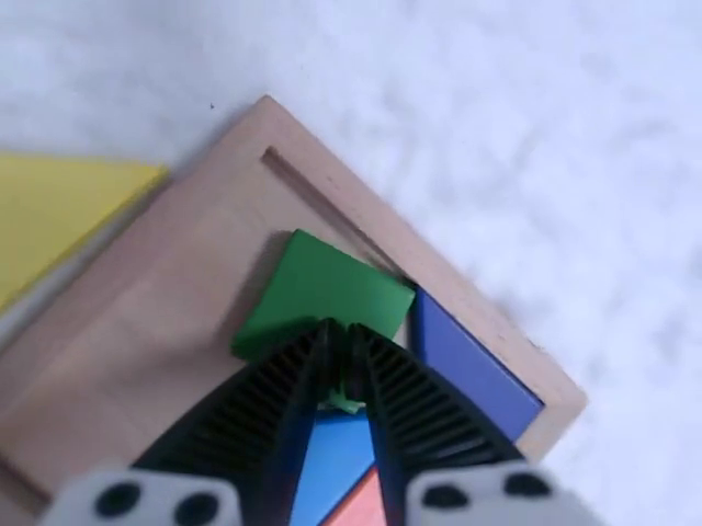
Q: Please tell me the depth of the green square at 324,287 as seen from the camera.
A: 12.5 cm.
Q: how far away is the point at 489,216 from the camera in this shot
A: 13.9 cm.
Q: Let me check the distance from the point at 207,495 to the green square at 324,287.
A: 6.1 cm.
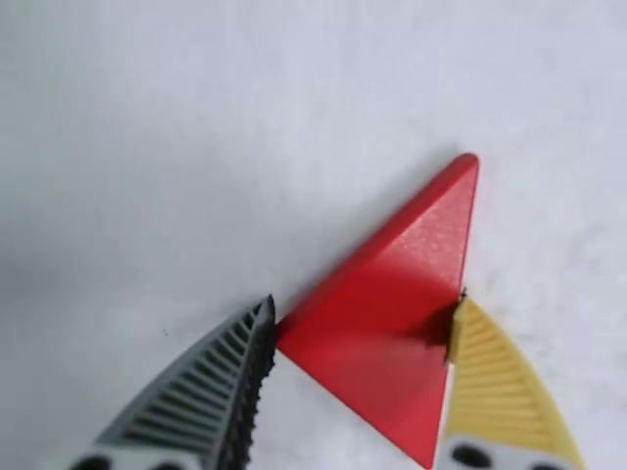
Q: Please tell me the depth of the red triangle at 392,334 as seen from the camera.
A: 11.3 cm.
Q: how far away is the point at 365,32 from the camera in this shot
A: 9.4 cm.
Q: Let me check the distance from the point at 263,286 to the red triangle at 392,334.
A: 3.5 cm.
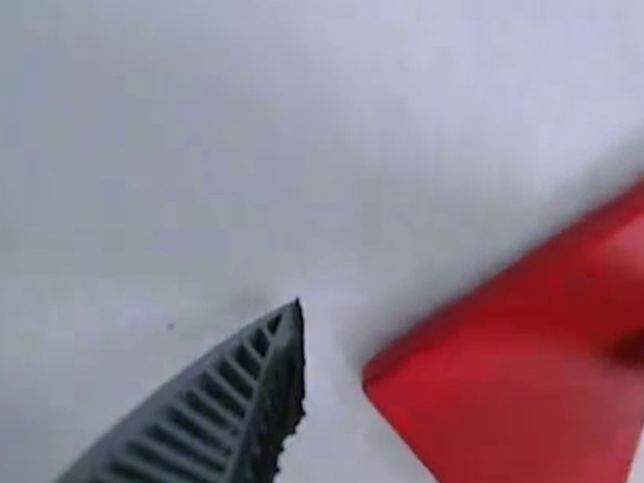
Q: Please tell me the depth of the point at 477,20 as seen from the camera.
A: 10.9 cm.
Q: how far away is the smooth red triangle at 553,429 from the camera in this shot
A: 12.3 cm.
Q: Let me check the distance from the smooth red triangle at 553,429 to the point at 570,374.
A: 1.0 cm.
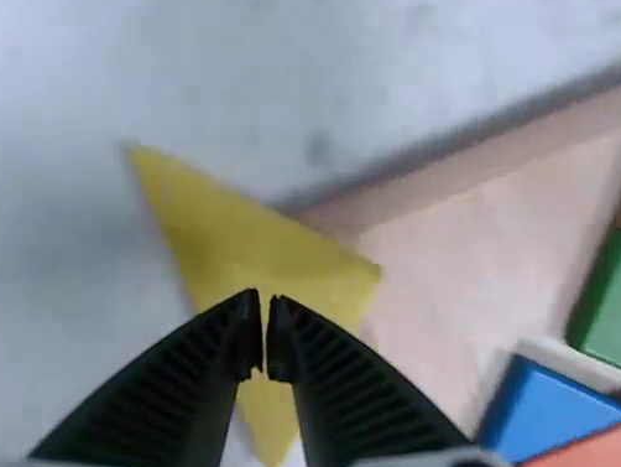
Q: Please tell me the depth of the yellow triangle at 244,247 as seen from the camera.
A: 14.8 cm.
Q: how far away is the point at 356,208 from the camera in this shot
A: 14.9 cm.
Q: Let me check the distance from the point at 360,351 to the yellow triangle at 244,247.
A: 5.4 cm.
